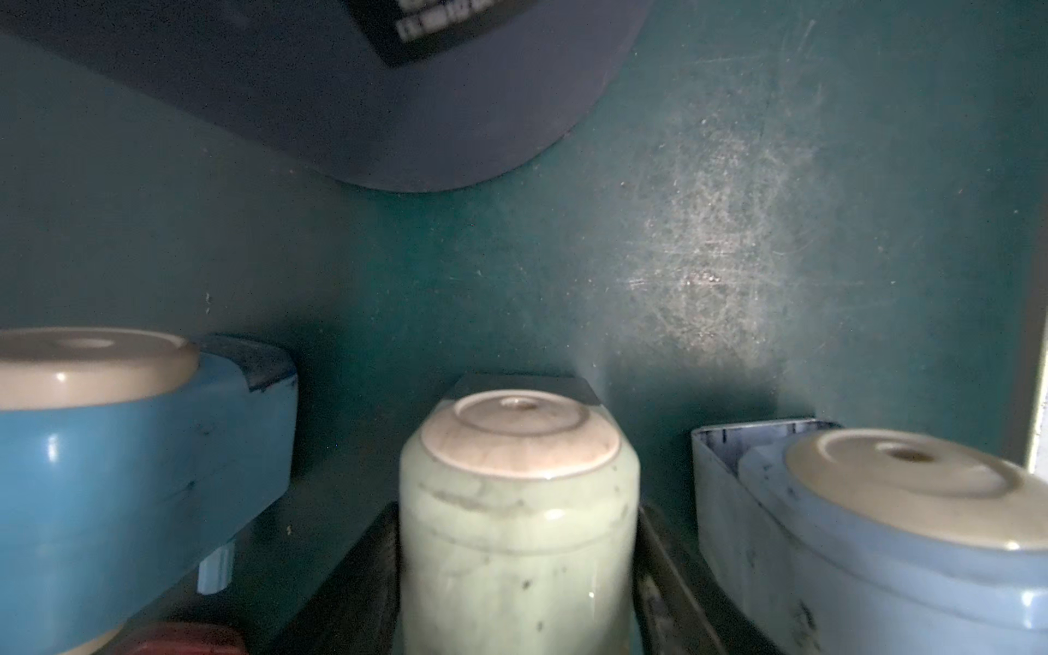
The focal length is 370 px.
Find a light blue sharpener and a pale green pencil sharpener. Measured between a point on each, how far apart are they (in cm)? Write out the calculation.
Light blue sharpener: at (879, 537), depth ≈ 7.3 cm
Pale green pencil sharpener: at (518, 509), depth ≈ 6.4 cm
Gap across the image ≈ 7.2 cm
Depth gap = 7.3 − 6.4 = 0.9 cm
Distance = √(gap across the image² + depth gap²) = √(7.2² + 0.9²) = 7.3 cm
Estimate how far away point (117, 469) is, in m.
0.09
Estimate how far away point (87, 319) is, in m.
0.16
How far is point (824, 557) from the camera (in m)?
0.08
